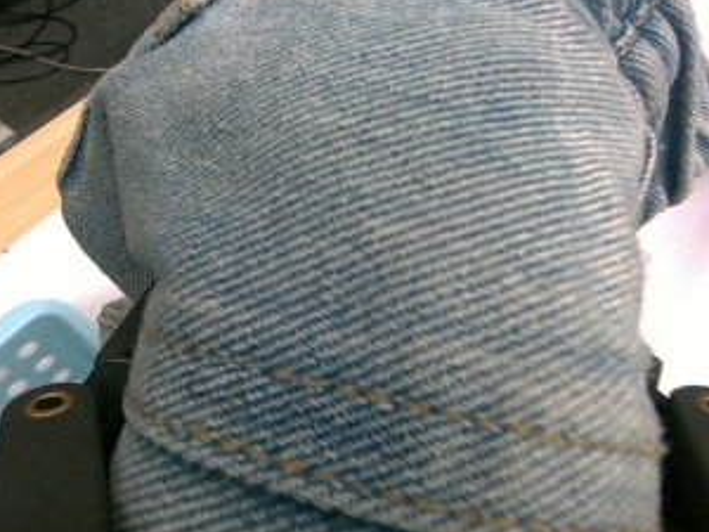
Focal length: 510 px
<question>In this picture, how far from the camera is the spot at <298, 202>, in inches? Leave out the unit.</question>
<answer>2.5</answer>
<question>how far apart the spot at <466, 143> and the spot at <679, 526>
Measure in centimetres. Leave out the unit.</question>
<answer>5.4</answer>
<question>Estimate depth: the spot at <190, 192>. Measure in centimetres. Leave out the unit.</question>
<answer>6.7</answer>
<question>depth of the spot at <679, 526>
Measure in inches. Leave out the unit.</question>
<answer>2.6</answer>
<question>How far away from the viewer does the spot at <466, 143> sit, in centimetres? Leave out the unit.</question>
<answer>6.4</answer>
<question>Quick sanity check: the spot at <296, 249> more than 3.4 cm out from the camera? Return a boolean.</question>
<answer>true</answer>
